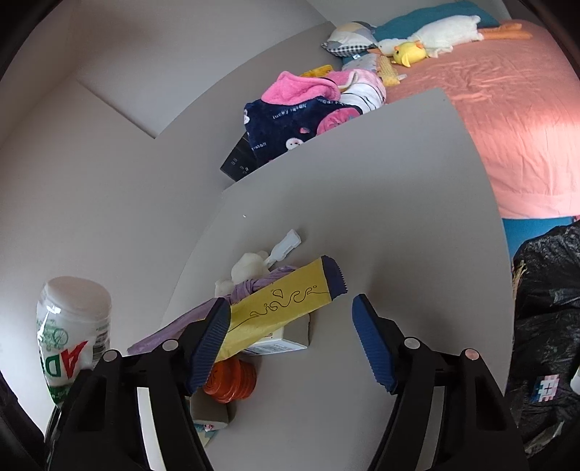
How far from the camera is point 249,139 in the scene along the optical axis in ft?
1.711

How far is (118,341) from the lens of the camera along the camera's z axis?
0.306 meters

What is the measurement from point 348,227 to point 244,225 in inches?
7.05

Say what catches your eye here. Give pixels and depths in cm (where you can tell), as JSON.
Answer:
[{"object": "pink bed", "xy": [508, 120]}, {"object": "yellow wrapper", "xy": [286, 308], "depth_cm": 11.2}, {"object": "black trash bag", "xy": [544, 326]}, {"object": "grey table", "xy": [417, 203], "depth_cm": 13.6}, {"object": "small carton", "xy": [283, 344], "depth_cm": 13.4}, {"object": "orange cap", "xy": [230, 380], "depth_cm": 13.6}]

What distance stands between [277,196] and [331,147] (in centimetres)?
9.5

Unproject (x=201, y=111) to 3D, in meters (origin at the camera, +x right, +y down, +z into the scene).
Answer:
(-0.236, -0.352, 0.485)

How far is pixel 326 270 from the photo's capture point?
4.56 inches

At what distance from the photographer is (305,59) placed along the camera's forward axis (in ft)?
2.945

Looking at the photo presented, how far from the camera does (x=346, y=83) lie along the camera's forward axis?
557 mm

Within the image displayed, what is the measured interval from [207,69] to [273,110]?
1.080 feet

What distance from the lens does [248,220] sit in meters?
0.312

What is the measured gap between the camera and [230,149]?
0.544 m

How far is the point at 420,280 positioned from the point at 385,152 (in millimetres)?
131

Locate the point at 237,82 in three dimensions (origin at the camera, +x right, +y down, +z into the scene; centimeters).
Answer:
(-17.2, -52.6, 57.4)

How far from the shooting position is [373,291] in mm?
130

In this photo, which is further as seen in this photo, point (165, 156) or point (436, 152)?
point (165, 156)

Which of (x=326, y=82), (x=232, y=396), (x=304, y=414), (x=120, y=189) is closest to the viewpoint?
(x=304, y=414)

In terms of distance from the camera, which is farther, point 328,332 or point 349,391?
point 328,332
